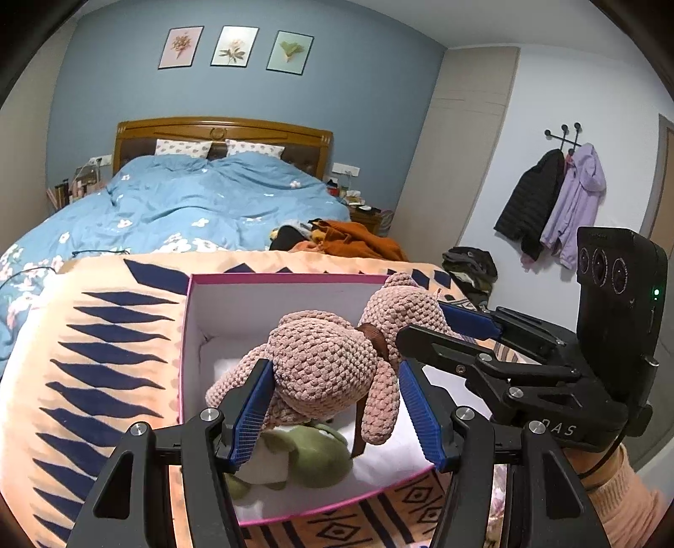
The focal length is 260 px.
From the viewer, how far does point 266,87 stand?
1.42m

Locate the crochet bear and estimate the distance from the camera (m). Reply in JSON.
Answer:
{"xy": [328, 363], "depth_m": 0.107}

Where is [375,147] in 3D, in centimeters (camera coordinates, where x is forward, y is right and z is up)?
(199.0, 32.3, 131.0)

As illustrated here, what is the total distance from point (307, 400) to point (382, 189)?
244.3 centimetres

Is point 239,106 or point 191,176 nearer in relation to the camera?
point 191,176

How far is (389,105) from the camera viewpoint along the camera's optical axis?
175.2cm

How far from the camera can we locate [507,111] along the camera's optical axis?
1167 millimetres

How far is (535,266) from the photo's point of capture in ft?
3.96

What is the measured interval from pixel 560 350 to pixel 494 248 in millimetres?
1658

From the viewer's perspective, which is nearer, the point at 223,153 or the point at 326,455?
the point at 326,455

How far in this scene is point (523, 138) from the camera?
1.12 m

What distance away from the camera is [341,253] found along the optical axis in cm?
66.5

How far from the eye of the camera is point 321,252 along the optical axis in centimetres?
67.9

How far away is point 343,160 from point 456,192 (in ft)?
3.18

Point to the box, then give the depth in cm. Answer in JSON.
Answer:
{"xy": [185, 337], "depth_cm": 19.4}

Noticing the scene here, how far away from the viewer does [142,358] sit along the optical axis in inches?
9.74

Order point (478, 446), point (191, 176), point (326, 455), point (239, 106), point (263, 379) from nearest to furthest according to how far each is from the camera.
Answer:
1. point (478, 446)
2. point (263, 379)
3. point (326, 455)
4. point (191, 176)
5. point (239, 106)

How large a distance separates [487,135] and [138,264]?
2069 millimetres

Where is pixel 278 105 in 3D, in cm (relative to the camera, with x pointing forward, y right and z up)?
(154.2, -45.9, 145.8)
